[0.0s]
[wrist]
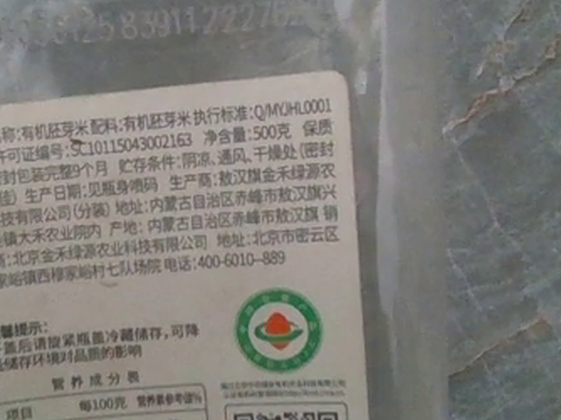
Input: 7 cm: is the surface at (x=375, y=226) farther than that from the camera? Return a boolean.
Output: true
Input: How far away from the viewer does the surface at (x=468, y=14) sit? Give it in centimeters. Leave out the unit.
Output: 14.7
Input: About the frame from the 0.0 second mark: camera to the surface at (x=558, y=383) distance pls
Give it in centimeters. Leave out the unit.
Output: 15.8
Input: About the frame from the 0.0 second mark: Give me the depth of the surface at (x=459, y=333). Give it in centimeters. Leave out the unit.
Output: 15.5
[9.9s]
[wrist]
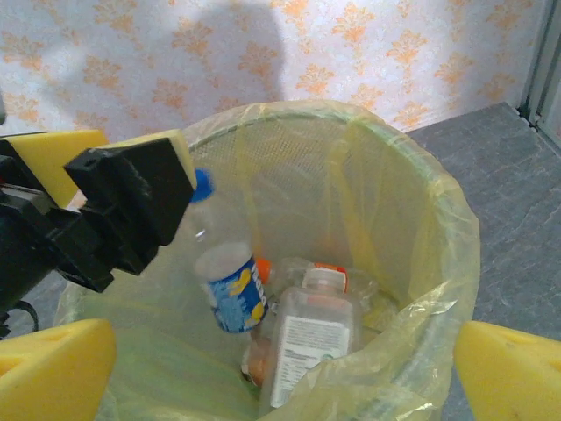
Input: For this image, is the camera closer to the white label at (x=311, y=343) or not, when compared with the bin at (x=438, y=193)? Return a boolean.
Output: false
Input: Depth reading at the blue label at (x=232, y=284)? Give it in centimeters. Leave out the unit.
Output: 32.4
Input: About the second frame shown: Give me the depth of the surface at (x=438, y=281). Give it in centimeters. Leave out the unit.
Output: 17.3
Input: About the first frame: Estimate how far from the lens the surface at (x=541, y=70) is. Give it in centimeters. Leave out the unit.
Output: 15.0
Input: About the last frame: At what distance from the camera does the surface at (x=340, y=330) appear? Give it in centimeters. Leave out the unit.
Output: 32.7
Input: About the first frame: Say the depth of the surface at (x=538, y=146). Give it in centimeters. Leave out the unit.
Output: 15.2
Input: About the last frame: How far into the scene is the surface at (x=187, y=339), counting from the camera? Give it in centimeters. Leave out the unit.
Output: 31.8
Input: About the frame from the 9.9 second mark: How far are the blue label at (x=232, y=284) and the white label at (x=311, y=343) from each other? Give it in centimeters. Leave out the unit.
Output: 9.4
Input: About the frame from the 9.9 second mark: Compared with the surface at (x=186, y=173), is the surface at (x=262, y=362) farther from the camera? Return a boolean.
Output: true
